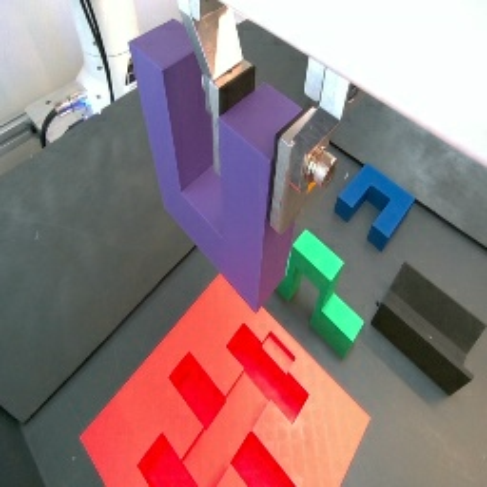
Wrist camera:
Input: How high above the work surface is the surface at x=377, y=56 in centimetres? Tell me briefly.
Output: It's 37.2 cm up.
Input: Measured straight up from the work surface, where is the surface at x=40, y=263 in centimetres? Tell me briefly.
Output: It's 9.5 cm up.
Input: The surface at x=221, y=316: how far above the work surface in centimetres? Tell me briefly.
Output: It's 5.4 cm up.
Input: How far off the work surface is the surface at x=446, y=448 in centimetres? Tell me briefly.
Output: It's 0.0 cm up.
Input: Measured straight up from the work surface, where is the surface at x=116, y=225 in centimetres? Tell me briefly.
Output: Its height is 7.9 cm.
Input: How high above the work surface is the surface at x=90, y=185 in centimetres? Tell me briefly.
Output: Its height is 12.0 cm.
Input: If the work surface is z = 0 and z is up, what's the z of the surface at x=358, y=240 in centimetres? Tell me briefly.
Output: It's 0.0 cm up.
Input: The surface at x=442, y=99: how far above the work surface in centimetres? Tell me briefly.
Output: It's 37.0 cm up.
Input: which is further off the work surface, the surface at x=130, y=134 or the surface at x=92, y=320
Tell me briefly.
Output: It's the surface at x=130, y=134.
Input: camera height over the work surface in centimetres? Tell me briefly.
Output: It's 40.4 cm up.
